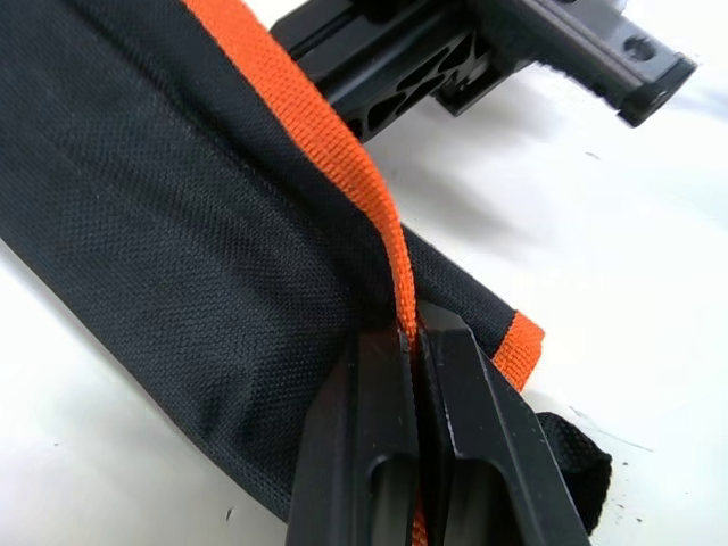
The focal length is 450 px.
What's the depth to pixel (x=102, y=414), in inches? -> about 3.7 inches
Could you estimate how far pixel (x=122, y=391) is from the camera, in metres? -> about 0.095 metres
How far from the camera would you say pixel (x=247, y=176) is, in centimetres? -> about 9.8 centimetres
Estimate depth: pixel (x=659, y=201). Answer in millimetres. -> about 156 millimetres
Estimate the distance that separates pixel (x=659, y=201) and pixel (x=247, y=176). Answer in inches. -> about 5.6 inches
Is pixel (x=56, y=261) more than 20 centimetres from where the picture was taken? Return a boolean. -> false
